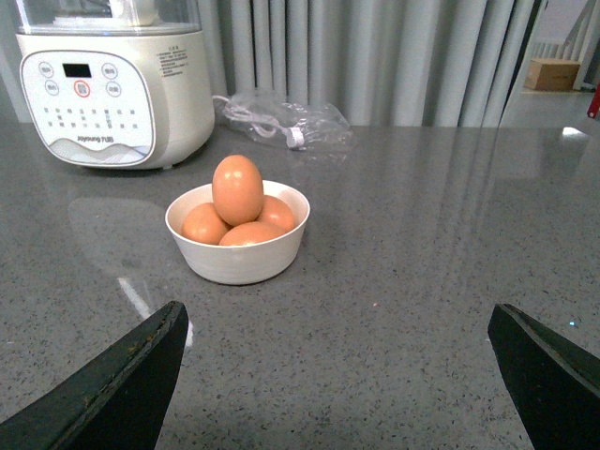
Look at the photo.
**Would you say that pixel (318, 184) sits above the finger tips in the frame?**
yes

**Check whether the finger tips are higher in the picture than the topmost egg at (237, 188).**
no

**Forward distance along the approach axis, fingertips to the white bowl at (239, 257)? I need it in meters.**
0.15

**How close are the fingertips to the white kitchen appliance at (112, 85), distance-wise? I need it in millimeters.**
421

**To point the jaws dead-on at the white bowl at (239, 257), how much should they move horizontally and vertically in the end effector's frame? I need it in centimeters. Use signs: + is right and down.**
-5, 8

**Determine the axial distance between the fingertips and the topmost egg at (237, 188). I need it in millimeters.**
195

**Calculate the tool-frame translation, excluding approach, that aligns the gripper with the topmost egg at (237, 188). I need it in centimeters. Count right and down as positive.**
-6, 5

